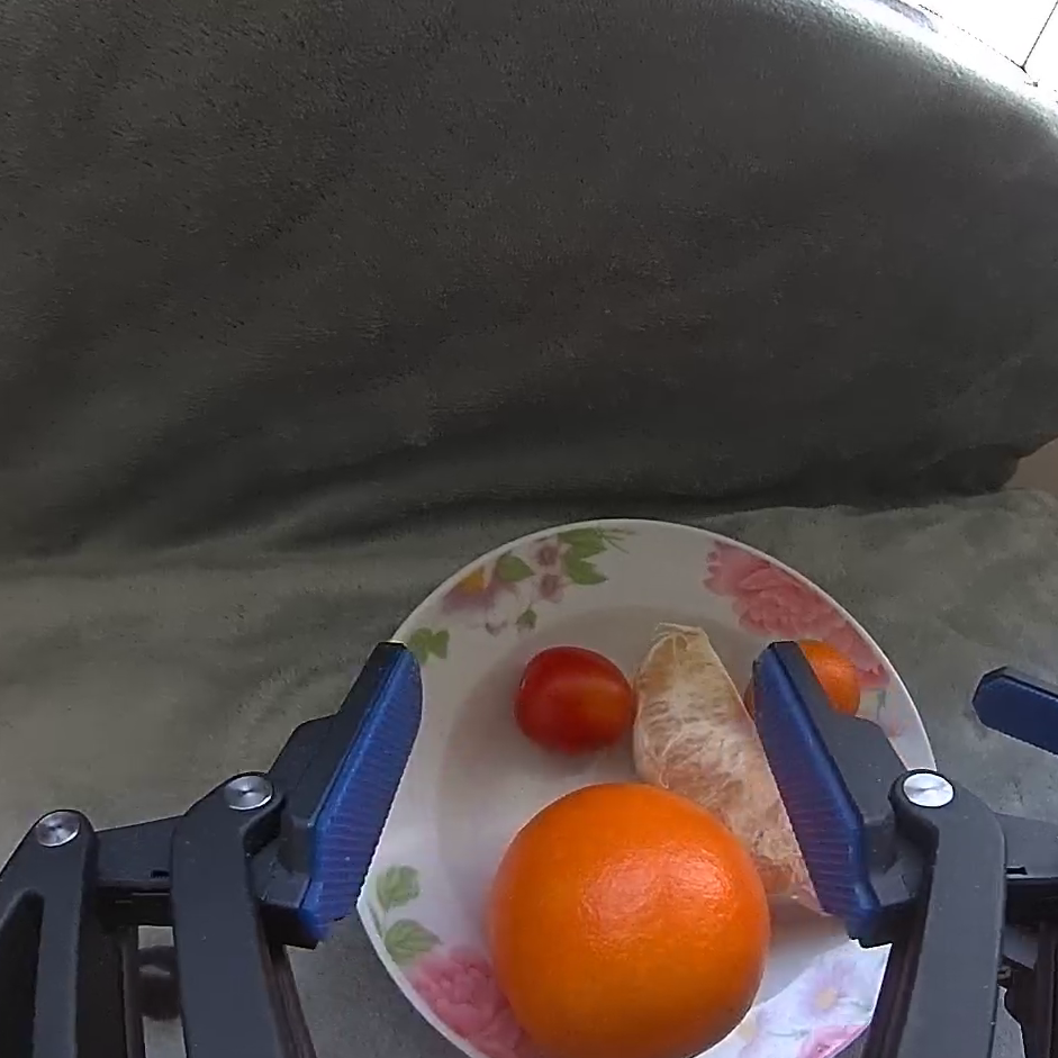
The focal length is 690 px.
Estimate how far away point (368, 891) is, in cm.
13.4
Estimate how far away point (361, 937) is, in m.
0.15
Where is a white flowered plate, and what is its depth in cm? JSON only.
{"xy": [598, 585], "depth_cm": 21.4}
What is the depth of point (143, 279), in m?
0.15
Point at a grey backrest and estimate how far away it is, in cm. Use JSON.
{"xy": [279, 199], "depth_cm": 14.7}
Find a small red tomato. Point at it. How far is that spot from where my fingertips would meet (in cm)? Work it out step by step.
Where the fingertips would meet: at (585, 654), depth: about 13.1 cm
Small red tomato: at (573, 702), depth: about 18.4 cm
Ahead = object depth - fingertip depth = 18.4 - 13.1 = 5.3 cm
Right of the fingertips: about -0.3 cm
Down from the fingertips: about 2.8 cm
Total distance = sqrt(ahead^2 + right^2 + down^2) = sqrt(5.3^2 + (-0.3)^2 + 2.8^2) = 6.0 cm
